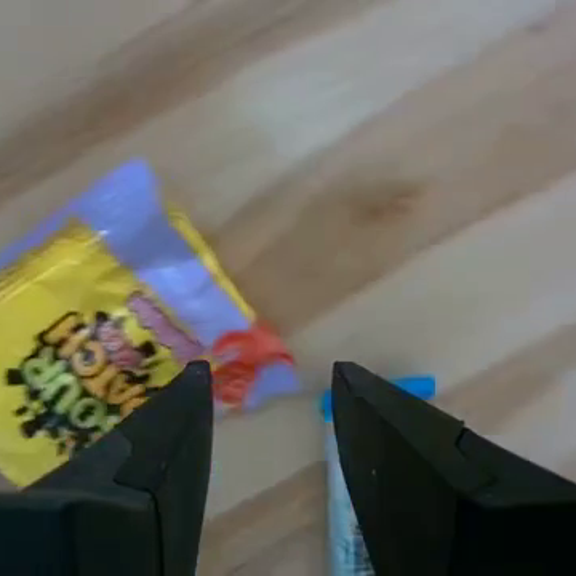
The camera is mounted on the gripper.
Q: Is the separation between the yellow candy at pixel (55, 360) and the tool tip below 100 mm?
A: yep
